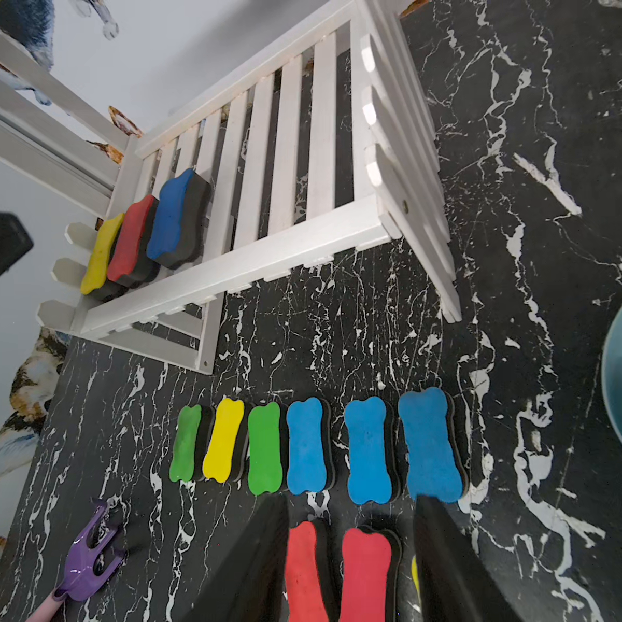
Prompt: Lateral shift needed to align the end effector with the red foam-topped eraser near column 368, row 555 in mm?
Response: Right by 11 millimeters

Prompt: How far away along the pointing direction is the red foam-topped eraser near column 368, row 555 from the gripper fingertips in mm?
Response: 85 millimeters

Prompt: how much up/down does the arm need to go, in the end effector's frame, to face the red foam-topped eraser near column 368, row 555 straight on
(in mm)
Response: Down by 161 millimeters

